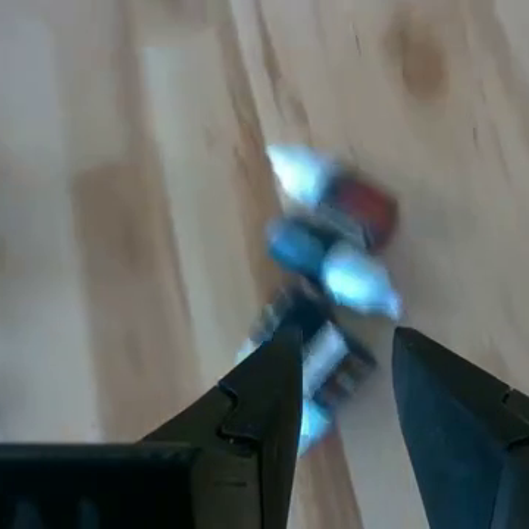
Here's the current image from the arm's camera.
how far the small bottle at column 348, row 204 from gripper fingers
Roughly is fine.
The distance separating the small bottle at column 348, row 204 from the fingertips is 65 millimeters.
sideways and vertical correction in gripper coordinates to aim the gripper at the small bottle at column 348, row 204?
The sideways and vertical offset from the gripper's axis to the small bottle at column 348, row 204 is 2 millimeters right and 21 millimeters up.
